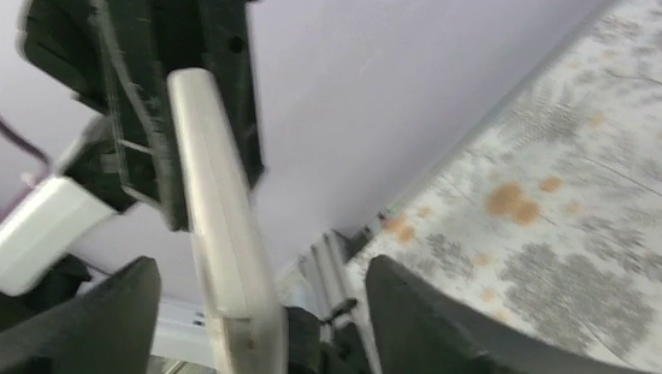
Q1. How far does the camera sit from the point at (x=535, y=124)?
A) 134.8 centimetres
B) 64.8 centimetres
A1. B) 64.8 centimetres

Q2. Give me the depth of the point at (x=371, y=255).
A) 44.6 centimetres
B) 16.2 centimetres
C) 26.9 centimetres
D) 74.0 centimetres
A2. D) 74.0 centimetres

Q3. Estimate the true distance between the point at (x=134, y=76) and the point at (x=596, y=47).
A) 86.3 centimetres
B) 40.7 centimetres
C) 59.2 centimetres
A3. C) 59.2 centimetres

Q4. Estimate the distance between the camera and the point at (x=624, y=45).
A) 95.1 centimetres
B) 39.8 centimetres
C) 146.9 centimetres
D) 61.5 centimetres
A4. D) 61.5 centimetres

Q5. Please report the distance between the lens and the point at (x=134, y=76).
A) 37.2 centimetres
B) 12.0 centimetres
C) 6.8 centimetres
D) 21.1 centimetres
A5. D) 21.1 centimetres

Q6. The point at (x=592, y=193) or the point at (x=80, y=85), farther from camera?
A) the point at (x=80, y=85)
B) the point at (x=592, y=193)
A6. B) the point at (x=592, y=193)

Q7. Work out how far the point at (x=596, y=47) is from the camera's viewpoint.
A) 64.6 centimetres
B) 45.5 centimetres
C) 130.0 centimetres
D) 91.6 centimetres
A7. A) 64.6 centimetres

